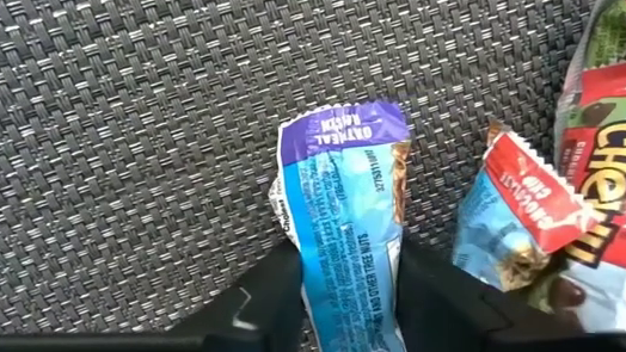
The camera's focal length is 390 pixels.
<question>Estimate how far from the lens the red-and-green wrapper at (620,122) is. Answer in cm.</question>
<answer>8.7</answer>
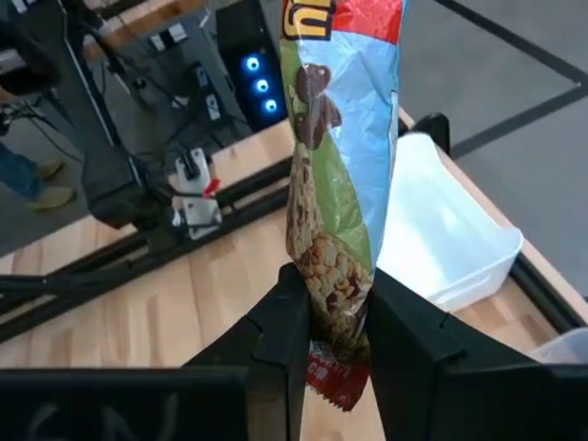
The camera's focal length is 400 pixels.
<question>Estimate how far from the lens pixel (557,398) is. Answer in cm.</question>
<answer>3.7</answer>
